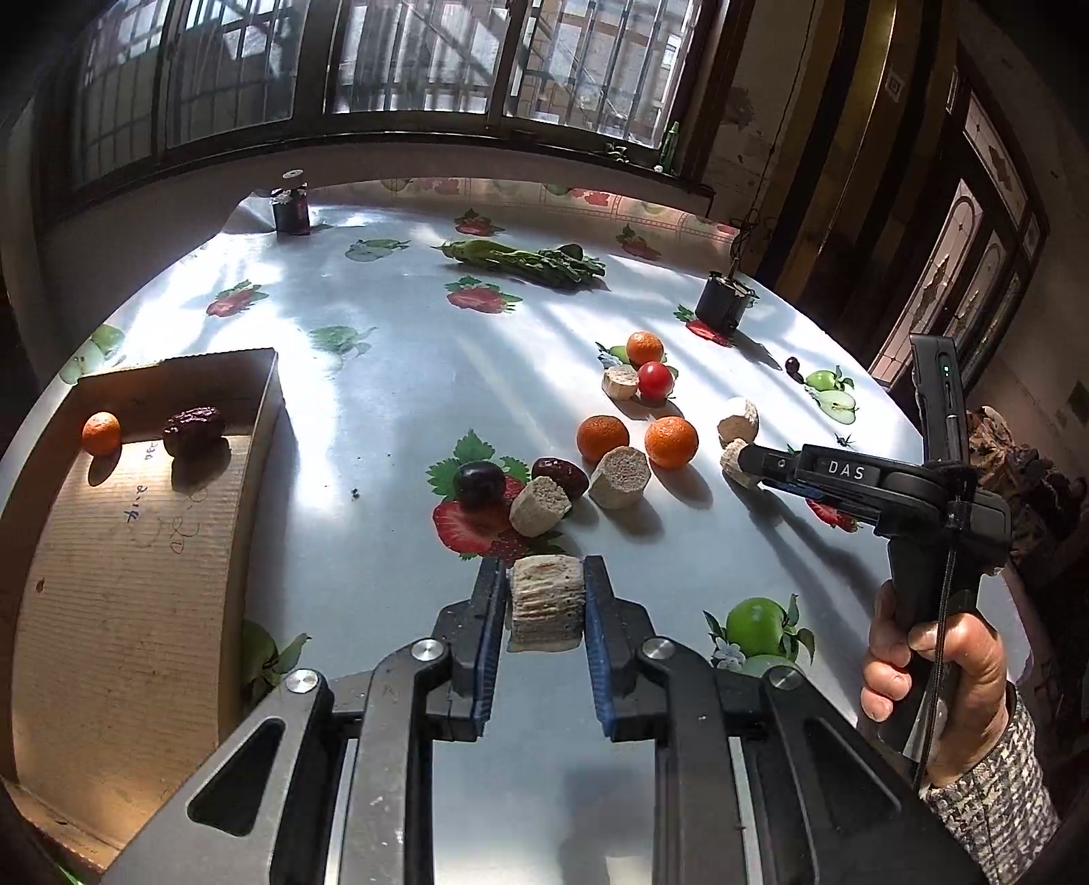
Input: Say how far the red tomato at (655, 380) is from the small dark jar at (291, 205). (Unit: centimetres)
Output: ~57.4 cm
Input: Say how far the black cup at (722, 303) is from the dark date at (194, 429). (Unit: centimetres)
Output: ~51.7 cm
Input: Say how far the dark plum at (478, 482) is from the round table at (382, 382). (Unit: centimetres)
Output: ~12.3 cm
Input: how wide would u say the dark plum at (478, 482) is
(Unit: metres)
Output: ~0.026 m
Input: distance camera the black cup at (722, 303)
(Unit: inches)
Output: ~17.3 in
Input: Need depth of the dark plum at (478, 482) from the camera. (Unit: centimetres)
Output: ~20.8 cm
